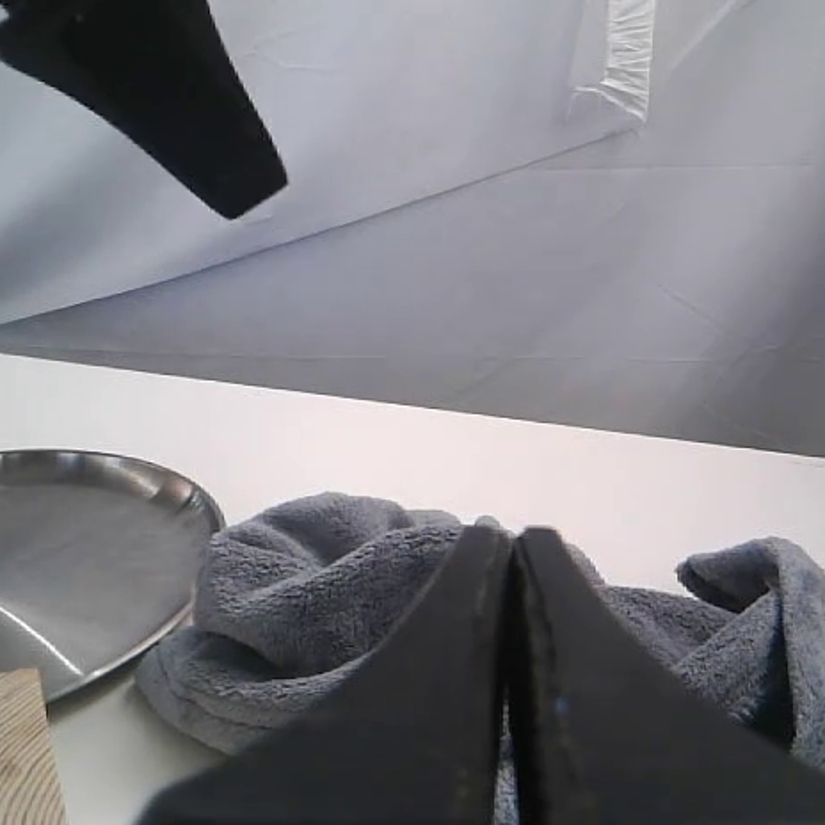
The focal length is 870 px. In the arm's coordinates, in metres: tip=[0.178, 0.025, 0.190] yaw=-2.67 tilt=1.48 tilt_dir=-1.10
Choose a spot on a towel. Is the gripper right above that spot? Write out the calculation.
Towel: pixel (328, 594)
Where the gripper would land: below the picture
Error right in the picture ≈ -0.058 m
Error up in the picture ≈ 0.186 m
Picture right, in the arm's axes = (cos(yaw), sin(yaw)) = (cos(-2.67), sin(-2.67)) = (-0.891, -0.454)
Picture up, in the arm's axes = (-sin(yaw), cos(yaw)) = (0.454, -0.891)
Move = error right × picture right + error up × picture up = -0.058 × (-0.891, -0.454) + 0.186 × (0.454, -0.891) = (0.136, -0.139) m
Target = tip + move = (0.178, 0.025) + (0.136, -0.139) = (0.314, -0.114) m
Length of the move = √(0.136² + (-0.139)²) = 0.194 m
Lined up (within 0.02 m)? 0.194 ≥ 0.02, so no
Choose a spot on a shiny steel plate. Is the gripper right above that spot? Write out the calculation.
Shiny steel plate: pixel (66, 552)
Where the gripper would land: below the picture
Error right in the picture ≈ -0.223 m
Error up in the picture ≈ 0.310 m
Picture right, in the arm's axes = (cos(yaw), sin(yaw)) = (cos(-2.67), sin(-2.67)) = (-0.891, -0.454)
Picture up, in the arm's axes = (-sin(yaw), cos(yaw)) = (0.454, -0.891)
Move = error right × picture right + error up × picture up = -0.223 × (-0.891, -0.454) + 0.310 × (0.454, -0.891) = (0.339, -0.175) m
Target = tip + move = (0.178, 0.025) + (0.339, -0.175) = (0.517, -0.150) m
Length of the move = √(0.339² + (-0.175)²) = 0.382 m
Lined up (within 0.02 m)? 0.382 ≥ 0.02, so no
